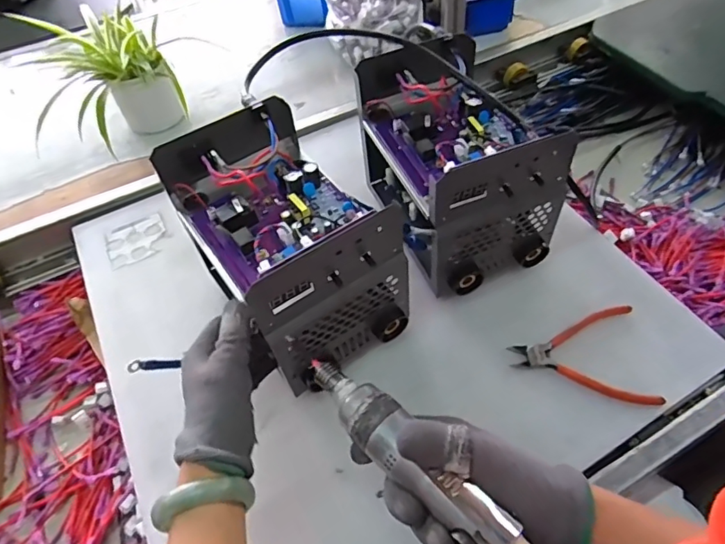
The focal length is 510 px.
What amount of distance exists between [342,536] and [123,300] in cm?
38.0

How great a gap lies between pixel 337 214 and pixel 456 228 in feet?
0.389

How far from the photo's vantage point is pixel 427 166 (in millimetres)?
531

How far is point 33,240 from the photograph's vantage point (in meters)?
0.732

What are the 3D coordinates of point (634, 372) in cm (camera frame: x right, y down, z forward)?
(27.8, 10.1, 51.7)

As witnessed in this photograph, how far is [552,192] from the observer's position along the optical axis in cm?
51.5

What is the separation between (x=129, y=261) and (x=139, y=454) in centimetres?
25.7

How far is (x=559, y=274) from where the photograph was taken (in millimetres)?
597

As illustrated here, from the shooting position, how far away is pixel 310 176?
20.26 inches

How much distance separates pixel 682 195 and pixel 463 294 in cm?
42.6

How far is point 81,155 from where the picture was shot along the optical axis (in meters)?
0.809

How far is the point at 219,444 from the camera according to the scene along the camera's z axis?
0.398m

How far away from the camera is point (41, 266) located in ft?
2.435

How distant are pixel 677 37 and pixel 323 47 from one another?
60.5 centimetres

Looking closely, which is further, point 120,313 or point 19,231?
point 19,231

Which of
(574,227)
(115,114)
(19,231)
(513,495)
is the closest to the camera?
(513,495)

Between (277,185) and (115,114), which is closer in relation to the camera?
(277,185)

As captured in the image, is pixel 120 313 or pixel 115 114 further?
pixel 115 114

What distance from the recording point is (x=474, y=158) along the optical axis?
0.466 meters

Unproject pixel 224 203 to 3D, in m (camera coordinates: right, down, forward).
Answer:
(-0.132, -0.068, 0.502)

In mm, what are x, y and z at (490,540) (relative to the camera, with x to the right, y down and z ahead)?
(80, 165, 324)

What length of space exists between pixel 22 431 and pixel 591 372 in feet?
2.110

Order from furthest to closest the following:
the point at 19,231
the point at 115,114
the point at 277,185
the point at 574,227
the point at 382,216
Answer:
1. the point at 115,114
2. the point at 19,231
3. the point at 574,227
4. the point at 277,185
5. the point at 382,216
